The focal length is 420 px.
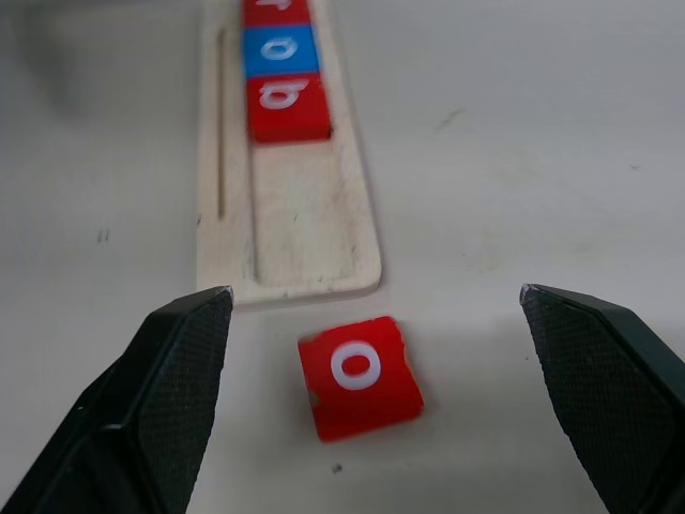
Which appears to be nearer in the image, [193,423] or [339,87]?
[193,423]

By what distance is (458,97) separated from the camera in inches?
7.28

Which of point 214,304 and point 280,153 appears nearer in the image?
point 214,304

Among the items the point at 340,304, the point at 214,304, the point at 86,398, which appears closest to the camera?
the point at 86,398

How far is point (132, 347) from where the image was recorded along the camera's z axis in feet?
0.221

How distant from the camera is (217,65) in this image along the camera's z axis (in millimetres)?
186

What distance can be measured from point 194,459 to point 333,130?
0.434ft

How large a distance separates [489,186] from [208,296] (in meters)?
0.118

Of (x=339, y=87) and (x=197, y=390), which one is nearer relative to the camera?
(x=197, y=390)

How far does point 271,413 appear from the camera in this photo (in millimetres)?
122

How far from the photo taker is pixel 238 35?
194 millimetres

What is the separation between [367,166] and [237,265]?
0.064 meters

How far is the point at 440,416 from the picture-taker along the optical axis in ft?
0.402

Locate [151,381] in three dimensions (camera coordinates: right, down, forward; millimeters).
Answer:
(-27, 18, 61)

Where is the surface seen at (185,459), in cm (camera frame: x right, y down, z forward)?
(-2.6, 3.5, 7.1)

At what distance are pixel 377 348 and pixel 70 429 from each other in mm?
83

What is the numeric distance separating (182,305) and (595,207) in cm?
15.3

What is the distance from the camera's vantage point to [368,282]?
5.49 inches

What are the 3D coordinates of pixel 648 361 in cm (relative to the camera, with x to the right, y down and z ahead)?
(4.7, 1.6, 6.4)

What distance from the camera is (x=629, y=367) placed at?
65 mm

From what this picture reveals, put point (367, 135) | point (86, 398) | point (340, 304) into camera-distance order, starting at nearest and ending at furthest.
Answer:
point (86, 398) → point (340, 304) → point (367, 135)

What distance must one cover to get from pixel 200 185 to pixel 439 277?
93 mm

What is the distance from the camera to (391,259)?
0.480 ft
